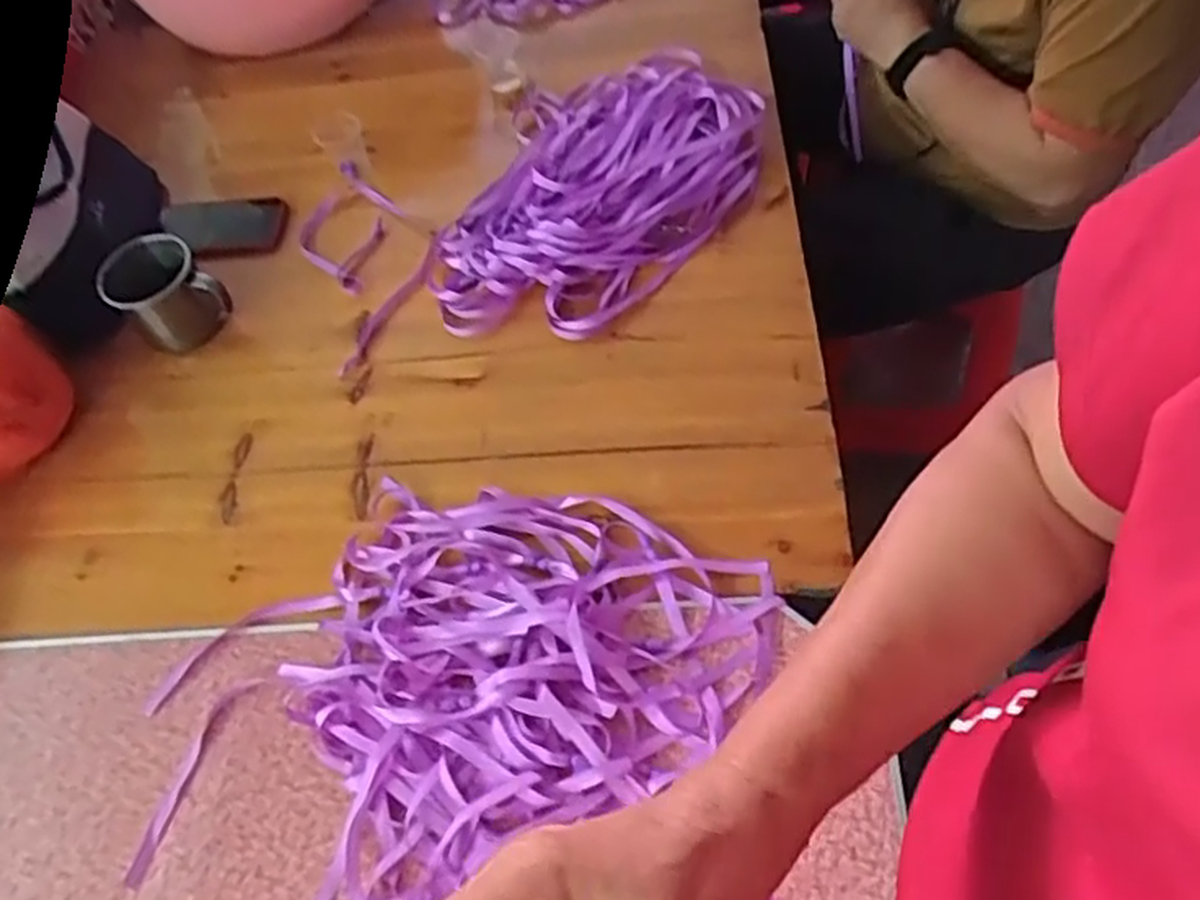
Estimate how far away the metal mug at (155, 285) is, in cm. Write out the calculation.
Edges: (116, 248), (215, 335)
Actual span ≈ 12.5 cm
Span in the image = √((215 - 116)² + (335 - 248)²) = 132 px
Focal length ≈ 910 px
Depth = focal length × actual span / span in the image = 910 × 12.5 / 132 = 86.2 cm
